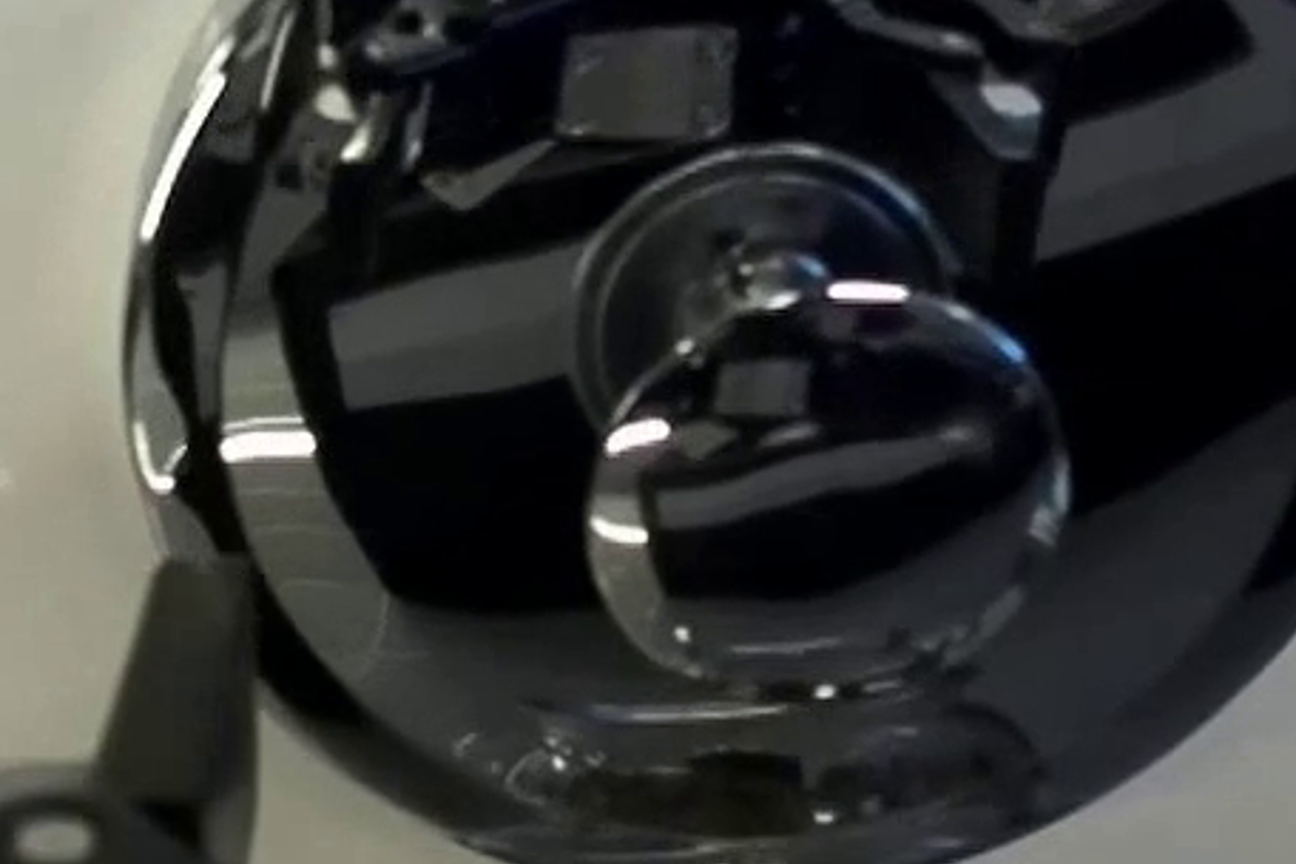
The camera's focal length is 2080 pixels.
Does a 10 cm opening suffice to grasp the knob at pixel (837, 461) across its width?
Yes.
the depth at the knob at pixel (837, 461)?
20 cm.
